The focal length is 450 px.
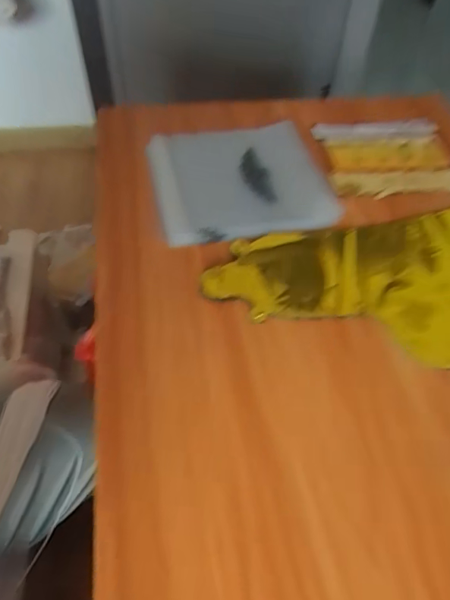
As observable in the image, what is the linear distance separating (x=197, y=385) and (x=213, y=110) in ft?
1.523

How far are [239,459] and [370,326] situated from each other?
16.9cm

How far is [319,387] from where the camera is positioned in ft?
1.277

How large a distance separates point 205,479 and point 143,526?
0.181 ft

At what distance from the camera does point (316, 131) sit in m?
0.674

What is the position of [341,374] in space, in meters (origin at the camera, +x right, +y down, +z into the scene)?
(0.102, 0.065, 0.389)

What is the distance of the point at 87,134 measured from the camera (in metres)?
1.663

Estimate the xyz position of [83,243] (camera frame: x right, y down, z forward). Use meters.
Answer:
(-0.387, -0.157, 1.267)

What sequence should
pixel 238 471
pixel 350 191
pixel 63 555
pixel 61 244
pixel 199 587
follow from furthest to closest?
1. pixel 61 244
2. pixel 63 555
3. pixel 350 191
4. pixel 238 471
5. pixel 199 587

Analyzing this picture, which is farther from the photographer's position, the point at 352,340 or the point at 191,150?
the point at 191,150

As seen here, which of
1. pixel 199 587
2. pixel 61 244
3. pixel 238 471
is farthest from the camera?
pixel 61 244

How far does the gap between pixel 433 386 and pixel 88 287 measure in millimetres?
1037

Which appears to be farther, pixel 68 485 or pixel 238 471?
pixel 68 485

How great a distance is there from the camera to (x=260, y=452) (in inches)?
14.28

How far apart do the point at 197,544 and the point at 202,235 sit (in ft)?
1.018

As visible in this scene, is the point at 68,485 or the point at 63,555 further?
the point at 63,555

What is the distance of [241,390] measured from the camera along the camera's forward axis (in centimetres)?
40.6

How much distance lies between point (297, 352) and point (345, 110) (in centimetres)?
45.3

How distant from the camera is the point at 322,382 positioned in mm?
391

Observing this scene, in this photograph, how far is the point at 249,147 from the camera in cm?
60.5

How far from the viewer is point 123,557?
1.063ft

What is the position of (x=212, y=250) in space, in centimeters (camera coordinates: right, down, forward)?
(-1.2, -5.4, 49.2)

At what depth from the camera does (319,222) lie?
54.4 cm
